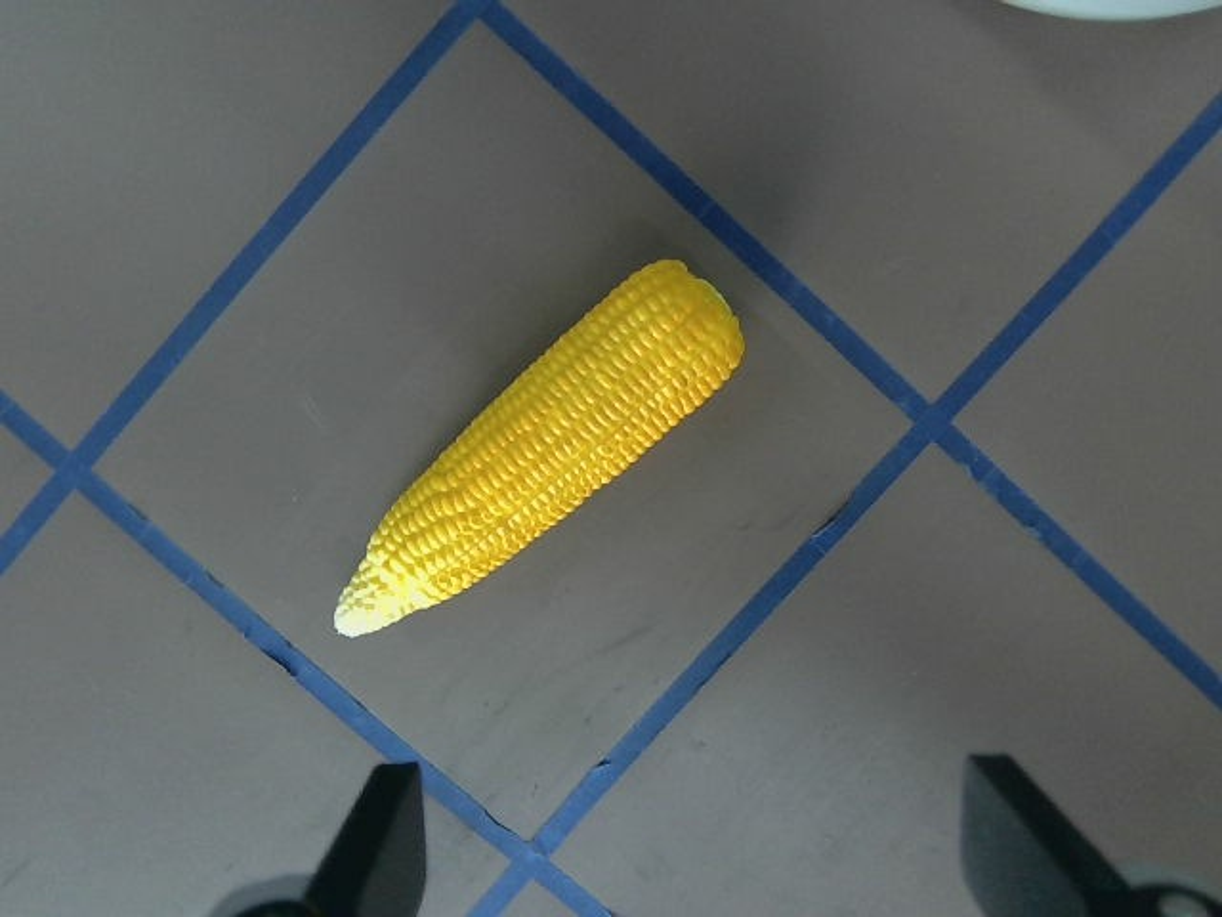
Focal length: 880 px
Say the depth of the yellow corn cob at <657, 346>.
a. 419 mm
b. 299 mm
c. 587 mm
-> b. 299 mm
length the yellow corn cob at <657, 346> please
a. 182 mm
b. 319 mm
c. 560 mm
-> a. 182 mm
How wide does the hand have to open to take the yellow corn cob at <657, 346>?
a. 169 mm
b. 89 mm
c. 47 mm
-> c. 47 mm
